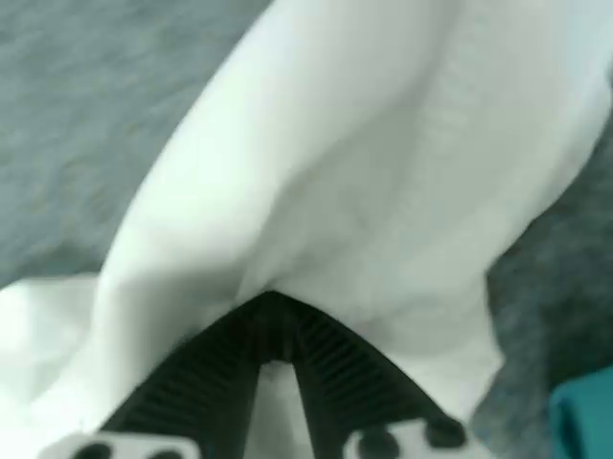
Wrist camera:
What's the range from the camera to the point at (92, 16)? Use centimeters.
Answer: Around 14.2 cm.
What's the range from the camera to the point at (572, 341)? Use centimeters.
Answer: Around 13.1 cm.
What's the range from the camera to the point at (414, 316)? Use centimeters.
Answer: Around 12.9 cm.
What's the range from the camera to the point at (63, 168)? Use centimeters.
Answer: Around 15.6 cm.
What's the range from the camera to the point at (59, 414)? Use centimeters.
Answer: Around 14.9 cm.
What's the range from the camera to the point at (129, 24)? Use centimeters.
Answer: Around 14.0 cm.
